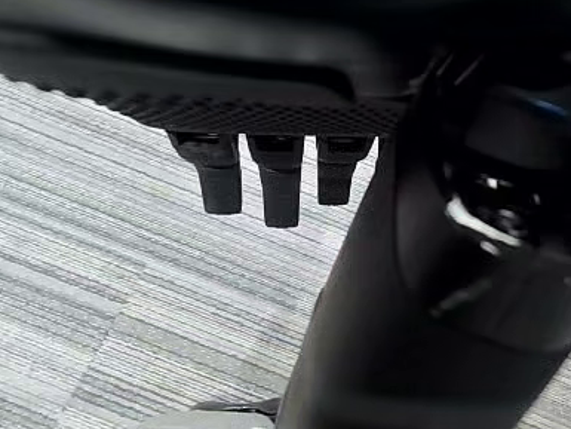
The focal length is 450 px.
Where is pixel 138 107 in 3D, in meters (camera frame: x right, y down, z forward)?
(-0.024, -0.018, 0.079)

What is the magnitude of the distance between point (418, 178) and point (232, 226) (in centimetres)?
59.7

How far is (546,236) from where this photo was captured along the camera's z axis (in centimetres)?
5.9

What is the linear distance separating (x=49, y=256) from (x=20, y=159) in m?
0.144

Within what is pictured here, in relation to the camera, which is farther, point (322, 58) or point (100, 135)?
point (100, 135)

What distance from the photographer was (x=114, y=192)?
664 millimetres

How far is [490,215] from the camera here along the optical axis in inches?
2.32

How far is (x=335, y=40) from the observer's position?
6.0cm

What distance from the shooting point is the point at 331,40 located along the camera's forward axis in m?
0.060

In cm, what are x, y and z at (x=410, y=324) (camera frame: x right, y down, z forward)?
(2.0, 1.7, 7.0)

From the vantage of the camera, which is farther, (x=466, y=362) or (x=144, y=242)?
(x=144, y=242)

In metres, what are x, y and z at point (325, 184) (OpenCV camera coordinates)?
(0.013, -0.010, 0.150)

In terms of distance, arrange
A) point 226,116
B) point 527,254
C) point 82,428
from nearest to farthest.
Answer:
point 527,254, point 226,116, point 82,428

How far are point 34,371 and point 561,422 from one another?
68.4cm

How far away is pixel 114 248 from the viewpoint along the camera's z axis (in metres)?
0.647

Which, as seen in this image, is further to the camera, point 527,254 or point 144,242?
point 144,242

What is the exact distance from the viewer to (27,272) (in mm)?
642

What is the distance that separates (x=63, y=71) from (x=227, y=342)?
58.2 centimetres

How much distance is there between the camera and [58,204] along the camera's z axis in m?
0.661

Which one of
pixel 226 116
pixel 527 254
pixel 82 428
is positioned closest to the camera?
pixel 527 254

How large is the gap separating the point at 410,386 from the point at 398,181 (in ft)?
0.120

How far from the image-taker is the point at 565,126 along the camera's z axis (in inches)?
2.43

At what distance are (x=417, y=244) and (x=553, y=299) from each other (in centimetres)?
2.0
